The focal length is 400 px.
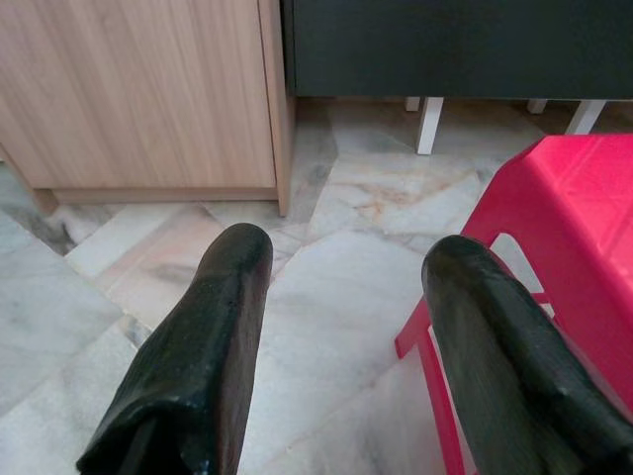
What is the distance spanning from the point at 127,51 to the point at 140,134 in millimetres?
161

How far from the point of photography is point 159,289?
0.802m

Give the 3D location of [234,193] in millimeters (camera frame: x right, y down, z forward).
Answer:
(-191, -103, 913)

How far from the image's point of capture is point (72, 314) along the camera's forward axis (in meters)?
0.763

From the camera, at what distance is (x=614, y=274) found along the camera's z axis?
0.260 m

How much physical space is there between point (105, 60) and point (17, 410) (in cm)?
58.6

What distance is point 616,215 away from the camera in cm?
29.9

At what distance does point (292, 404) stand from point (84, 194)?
2.218 ft

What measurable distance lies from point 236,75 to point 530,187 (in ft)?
1.737

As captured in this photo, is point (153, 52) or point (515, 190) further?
point (153, 52)

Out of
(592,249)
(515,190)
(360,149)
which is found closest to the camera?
(592,249)

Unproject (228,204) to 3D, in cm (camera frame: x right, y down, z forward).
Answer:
(-21.8, -8.4, 97.5)

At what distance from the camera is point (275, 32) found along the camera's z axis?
2.302ft

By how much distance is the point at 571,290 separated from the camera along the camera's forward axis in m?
0.291

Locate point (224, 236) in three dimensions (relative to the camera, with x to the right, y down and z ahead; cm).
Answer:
(-2.3, -0.1, 9.9)

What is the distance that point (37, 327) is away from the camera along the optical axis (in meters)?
0.745

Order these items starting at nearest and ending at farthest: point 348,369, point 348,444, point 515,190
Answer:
point 515,190, point 348,444, point 348,369

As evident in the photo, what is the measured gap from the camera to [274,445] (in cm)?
60.4

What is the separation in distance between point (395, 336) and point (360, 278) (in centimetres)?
14.4

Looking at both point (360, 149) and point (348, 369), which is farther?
point (360, 149)

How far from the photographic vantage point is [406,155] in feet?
3.689

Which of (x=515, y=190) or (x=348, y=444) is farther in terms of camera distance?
(x=348, y=444)

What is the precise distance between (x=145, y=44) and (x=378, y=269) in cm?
58.7
